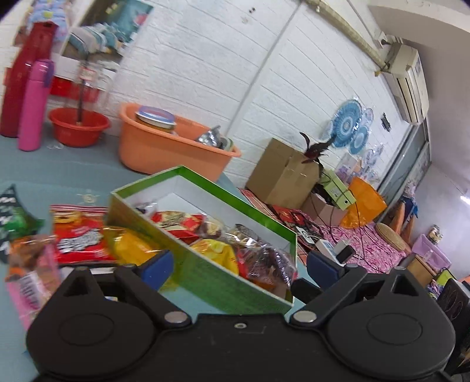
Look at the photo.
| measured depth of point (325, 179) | 106.0 cm |
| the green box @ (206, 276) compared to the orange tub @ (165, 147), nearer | the green box |
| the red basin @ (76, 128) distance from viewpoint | 37.5 cm |
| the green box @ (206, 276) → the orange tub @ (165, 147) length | 31.1 cm |
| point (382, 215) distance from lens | 244.4 cm |
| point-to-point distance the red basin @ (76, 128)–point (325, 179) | 106.2 cm |
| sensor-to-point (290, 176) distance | 89.4 cm |
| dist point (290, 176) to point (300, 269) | 50.5 cm |
